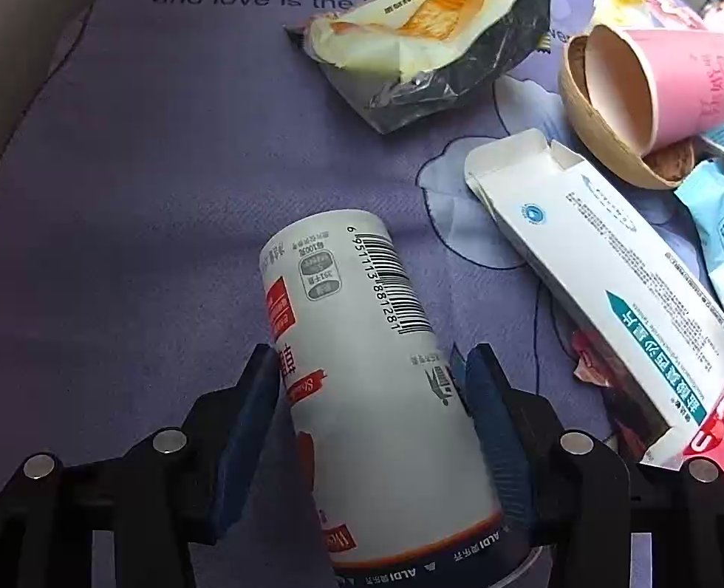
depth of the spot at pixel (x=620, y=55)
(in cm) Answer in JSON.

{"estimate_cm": 18.2}

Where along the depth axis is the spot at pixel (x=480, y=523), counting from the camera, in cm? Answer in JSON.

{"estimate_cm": 8.8}

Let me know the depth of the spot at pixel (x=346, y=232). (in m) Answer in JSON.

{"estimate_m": 0.127}

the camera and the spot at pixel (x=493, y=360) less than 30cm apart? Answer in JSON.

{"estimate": true}

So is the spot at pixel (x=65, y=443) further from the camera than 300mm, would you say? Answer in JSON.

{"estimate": false}

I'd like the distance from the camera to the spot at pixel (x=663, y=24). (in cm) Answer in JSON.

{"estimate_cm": 31.1}

